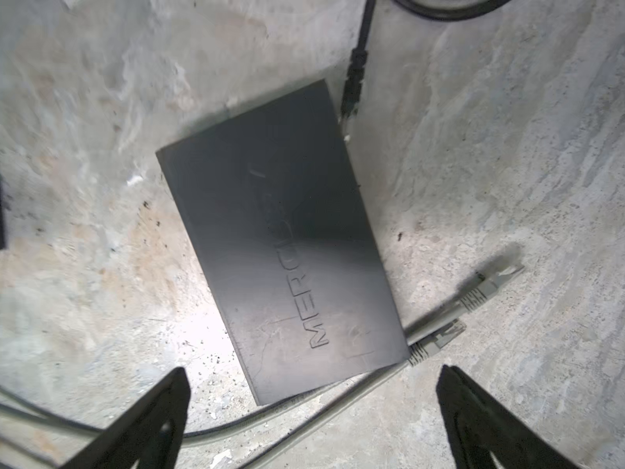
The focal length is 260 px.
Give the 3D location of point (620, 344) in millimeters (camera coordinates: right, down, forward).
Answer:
(207, 69, 176)

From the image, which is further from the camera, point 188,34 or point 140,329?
point 140,329

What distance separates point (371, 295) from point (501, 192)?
103 mm

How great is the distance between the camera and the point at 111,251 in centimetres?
18.6

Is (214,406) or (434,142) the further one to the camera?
(214,406)

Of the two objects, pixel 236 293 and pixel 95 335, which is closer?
pixel 236 293

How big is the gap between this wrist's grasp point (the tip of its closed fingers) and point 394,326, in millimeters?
83

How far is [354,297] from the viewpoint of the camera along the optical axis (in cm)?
16.1

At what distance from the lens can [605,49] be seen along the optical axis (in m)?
0.151

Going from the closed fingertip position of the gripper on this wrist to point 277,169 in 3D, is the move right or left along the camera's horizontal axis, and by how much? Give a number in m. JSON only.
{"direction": "left", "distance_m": 0.019}

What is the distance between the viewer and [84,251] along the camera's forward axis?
187mm

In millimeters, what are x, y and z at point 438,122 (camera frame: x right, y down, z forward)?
(78, -65, 162)

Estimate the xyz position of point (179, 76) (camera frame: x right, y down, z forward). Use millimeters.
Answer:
(-84, -94, 166)

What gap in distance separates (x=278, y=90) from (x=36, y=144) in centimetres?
16.7

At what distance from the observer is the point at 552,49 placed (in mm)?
152

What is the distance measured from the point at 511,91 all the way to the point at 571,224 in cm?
8.7

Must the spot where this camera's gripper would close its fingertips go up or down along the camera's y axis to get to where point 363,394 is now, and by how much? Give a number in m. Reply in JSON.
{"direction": "down", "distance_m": 0.058}

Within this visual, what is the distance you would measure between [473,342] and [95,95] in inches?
11.62

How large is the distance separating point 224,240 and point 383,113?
0.122 meters

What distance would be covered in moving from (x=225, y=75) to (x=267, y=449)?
25.1 centimetres

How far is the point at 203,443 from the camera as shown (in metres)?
0.203

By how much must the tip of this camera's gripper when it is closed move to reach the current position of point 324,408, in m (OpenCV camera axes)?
(0.009, 0.071, 0.102)

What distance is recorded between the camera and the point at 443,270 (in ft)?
0.577

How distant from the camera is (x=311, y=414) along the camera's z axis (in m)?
0.198

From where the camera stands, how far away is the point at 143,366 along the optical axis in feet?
0.650
